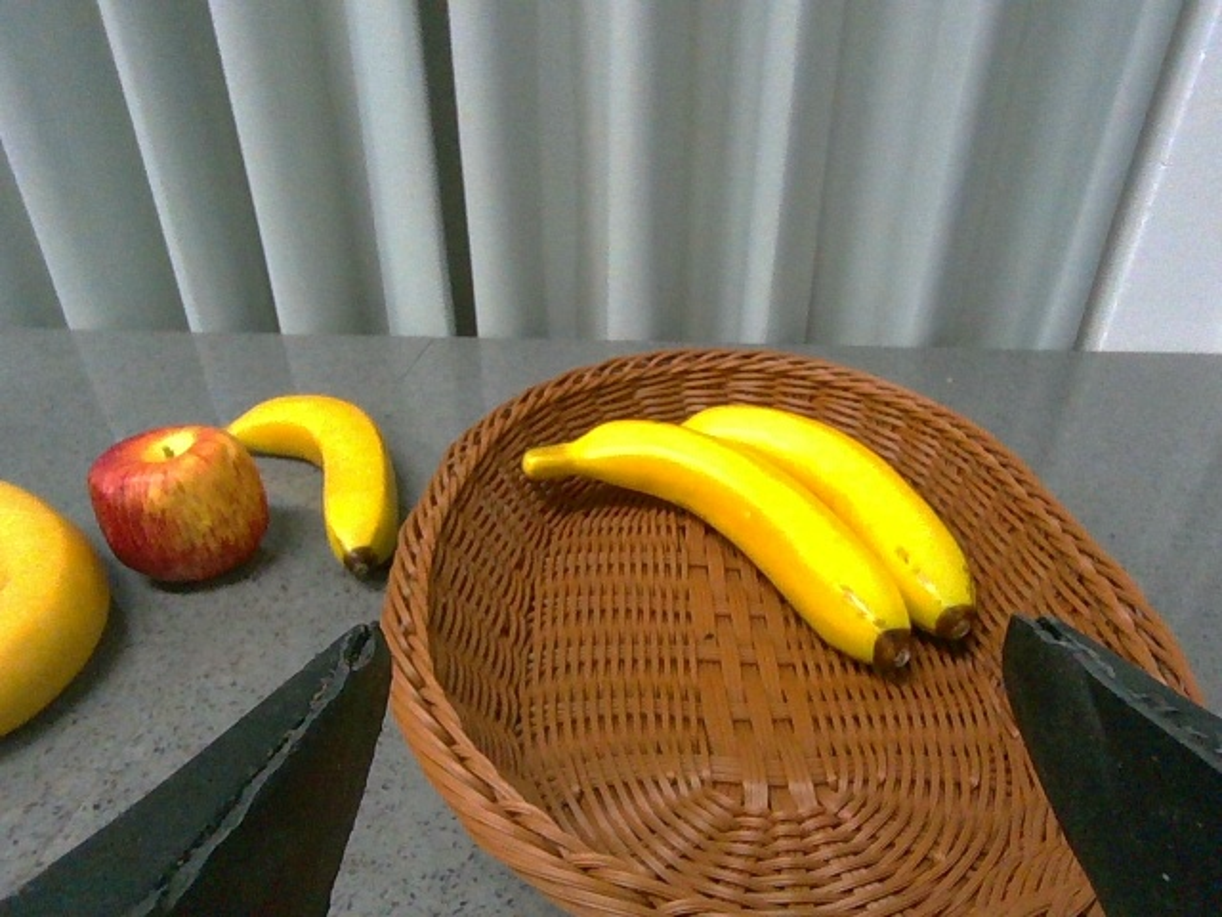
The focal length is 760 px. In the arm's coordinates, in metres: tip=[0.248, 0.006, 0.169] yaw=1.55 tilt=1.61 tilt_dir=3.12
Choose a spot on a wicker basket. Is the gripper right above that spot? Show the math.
Wicker basket: pixel (631, 721)
Where the gripper would land: below the picture
Gap right in the picture: about -0.005 m
Gap up in the picture: about 0.120 m
Picture right, in the arm's axes = (cos(yaw), sin(yaw)) = (cos(1.55), sin(1.55)) = (0.021, 1.000)
Picture up, in the arm's axes = (-sin(yaw), cos(yaw)) = (-1.000, 0.021)
Move = gap right * picture right + gap up * picture up = -0.005 * (0.021, 1.000) + 0.120 * (-1.000, 0.021) = (-0.120, -0.002) m
Target = tip + move = (0.248, 0.006) + (-0.120, -0.002) = (0.128, 0.004) m
Distance to move = sqrt((-0.120)^2 + (-0.002)^2) = 0.120 m
Lined up (within 0.02 m)? 0.120 >= 0.02, so no
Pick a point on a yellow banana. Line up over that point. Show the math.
Yellow banana: pixel (833, 463)
Where the gripper would land: below the picture
Gap right in the picture: about 0.093 m
Gap up in the picture: about 0.244 m
Picture right, in the arm's axes = (cos(yaw), sin(yaw)) = (cos(1.55), sin(1.55)) = (0.021, 1.000)
Picture up, in the arm's axes = (-sin(yaw), cos(yaw)) = (-1.000, 0.021)
Move = gap right * picture right + gap up * picture up = 0.093 * (0.021, 1.000) + 0.244 * (-1.000, 0.021) = (-0.242, 0.098) m
Target = tip + move = (0.248, 0.006) + (-0.242, 0.098) = (0.006, 0.104) m
Distance to move = sqrt((-0.242)^2 + 0.098^2) = 0.261 m
Lined up already (within 0.02 m)? 0.261 >= 0.02, so no
